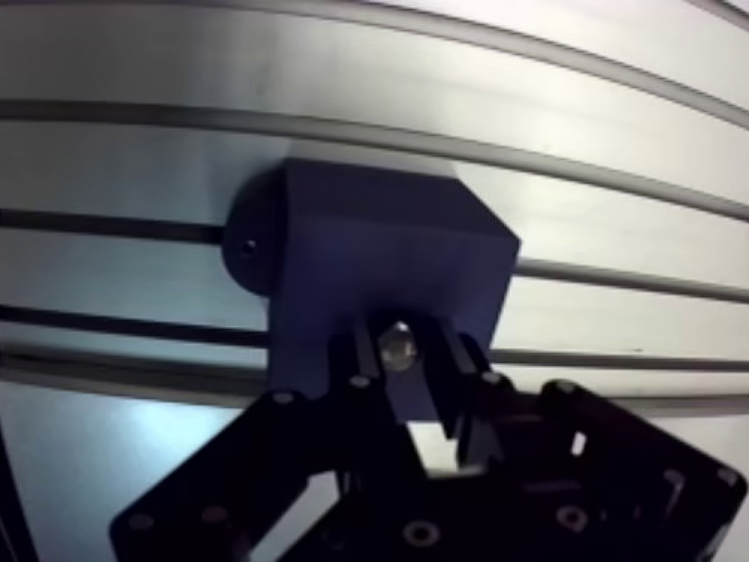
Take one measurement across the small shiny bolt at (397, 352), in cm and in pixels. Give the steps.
Real span ≈ 1.5 cm
Endpoints: (391, 326), (402, 371)
Apparent span = √((402 − 391)² + (371 − 326)²) = 46 px
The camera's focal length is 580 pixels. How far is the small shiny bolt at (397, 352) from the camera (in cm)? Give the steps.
Depth = focal length × real span / apparent span = 580 × 1.5 / 46 = 18.9 cm
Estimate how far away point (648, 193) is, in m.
0.247
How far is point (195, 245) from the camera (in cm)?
24.5
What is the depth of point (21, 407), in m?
0.263
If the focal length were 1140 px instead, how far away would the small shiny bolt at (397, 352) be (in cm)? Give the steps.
Depth = focal length × real span / apparent span = 1140 × 1.5 / 46 = 37.2 cm
